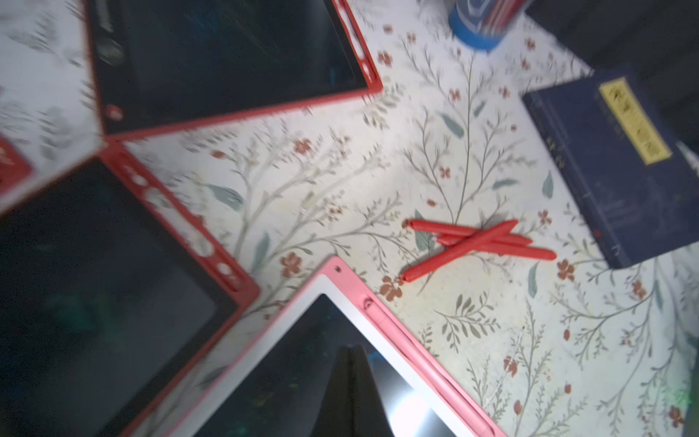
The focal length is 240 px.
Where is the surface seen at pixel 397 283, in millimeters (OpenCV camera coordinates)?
(36, 46, 184)

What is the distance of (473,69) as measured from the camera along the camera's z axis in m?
0.266

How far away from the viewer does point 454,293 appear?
19.0cm

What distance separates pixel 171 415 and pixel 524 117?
372mm

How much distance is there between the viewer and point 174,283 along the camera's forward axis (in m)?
0.153

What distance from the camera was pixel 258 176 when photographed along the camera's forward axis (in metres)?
0.186

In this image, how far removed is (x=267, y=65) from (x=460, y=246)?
0.709 ft

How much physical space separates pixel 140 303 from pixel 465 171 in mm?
260

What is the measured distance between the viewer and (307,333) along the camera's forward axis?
159 mm

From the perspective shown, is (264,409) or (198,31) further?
(198,31)

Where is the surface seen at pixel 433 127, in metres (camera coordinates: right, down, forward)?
(0.080, -0.080, 0.233)

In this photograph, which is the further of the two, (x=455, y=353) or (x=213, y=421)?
(x=455, y=353)

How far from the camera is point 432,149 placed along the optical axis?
0.225 metres

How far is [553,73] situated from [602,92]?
5.2 centimetres

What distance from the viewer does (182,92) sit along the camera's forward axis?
190 millimetres

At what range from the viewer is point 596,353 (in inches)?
7.80

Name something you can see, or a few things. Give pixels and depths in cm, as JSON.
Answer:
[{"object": "dark blue book", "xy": [612, 170], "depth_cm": 24.4}]

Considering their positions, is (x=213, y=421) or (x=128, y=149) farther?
(x=128, y=149)
